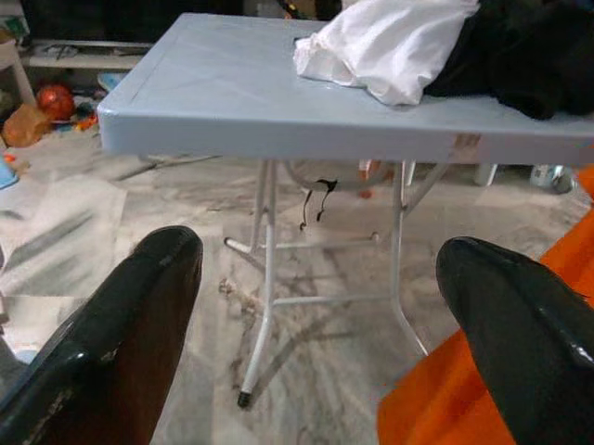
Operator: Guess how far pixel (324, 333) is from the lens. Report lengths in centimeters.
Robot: around 106.7 cm
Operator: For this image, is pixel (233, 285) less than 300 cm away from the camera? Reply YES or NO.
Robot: YES
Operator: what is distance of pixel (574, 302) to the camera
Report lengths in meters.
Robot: around 0.066 m
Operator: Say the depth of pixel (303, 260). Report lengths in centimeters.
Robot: around 129.7 cm
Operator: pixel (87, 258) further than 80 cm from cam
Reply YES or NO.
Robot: YES
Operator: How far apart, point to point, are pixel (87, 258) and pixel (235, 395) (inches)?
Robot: around 27.7 in
